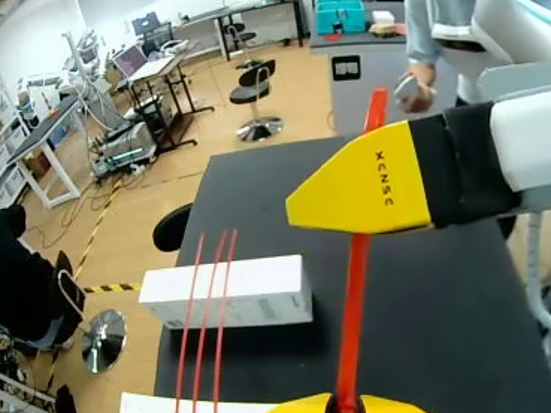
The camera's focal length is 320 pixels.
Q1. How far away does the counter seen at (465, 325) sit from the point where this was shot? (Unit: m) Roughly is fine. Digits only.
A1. 0.4

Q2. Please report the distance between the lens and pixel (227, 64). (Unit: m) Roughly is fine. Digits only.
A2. 4.1

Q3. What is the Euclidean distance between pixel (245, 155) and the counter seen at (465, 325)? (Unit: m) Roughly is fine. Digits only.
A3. 0.7

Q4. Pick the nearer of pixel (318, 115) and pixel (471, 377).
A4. pixel (471, 377)

